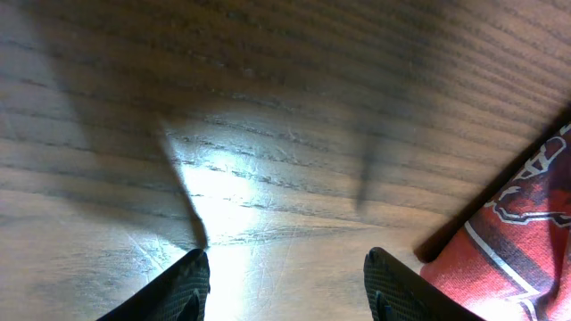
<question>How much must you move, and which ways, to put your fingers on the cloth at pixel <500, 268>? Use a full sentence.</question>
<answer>To bring the fingertips to the cloth at pixel <500, 268>, the gripper must move 8.8 centimetres right, 1.9 centimetres down and 1.5 centimetres forward.</answer>
